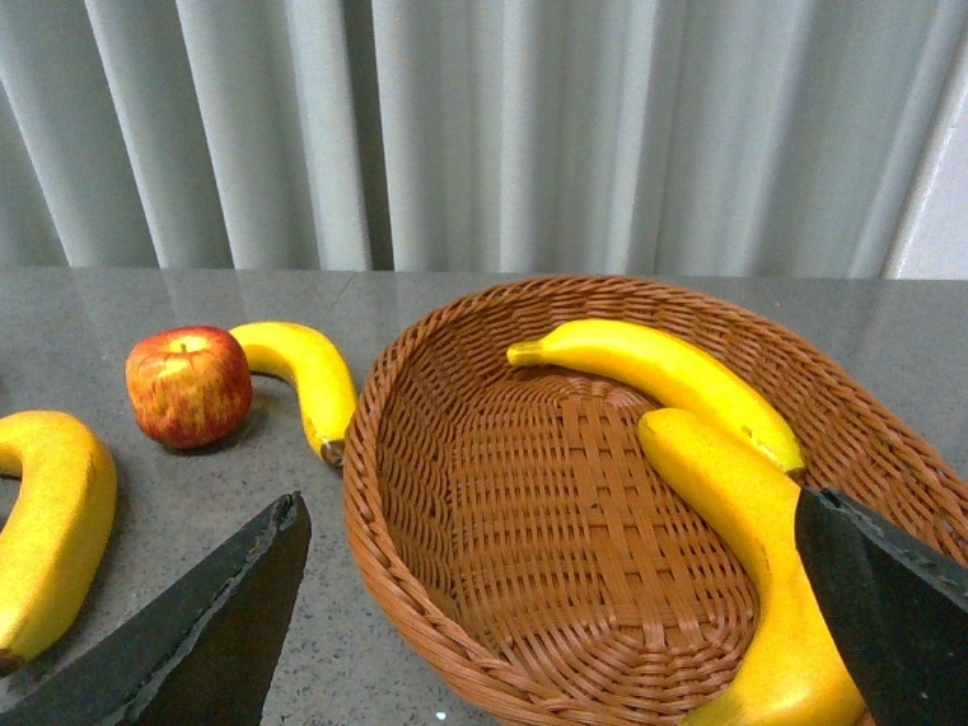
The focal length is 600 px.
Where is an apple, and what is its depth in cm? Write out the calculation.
Position in the image: (186, 374)
Opposite edges: (175, 328), (204, 444)
Apparent span = √((204 − 175)² + (444 − 328)²) = 120 px
True span ≈ 7.1 cm
Depth = focal length × true span ÷ apparent span = 600 × 7.1 ÷ 120 = 35.5 cm
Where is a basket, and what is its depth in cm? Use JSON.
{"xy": [522, 545], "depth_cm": 28.4}
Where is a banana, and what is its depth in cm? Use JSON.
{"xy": [55, 533], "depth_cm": 26.3}
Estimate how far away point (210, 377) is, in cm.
34.5
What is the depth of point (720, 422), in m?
0.321
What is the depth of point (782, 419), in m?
0.316
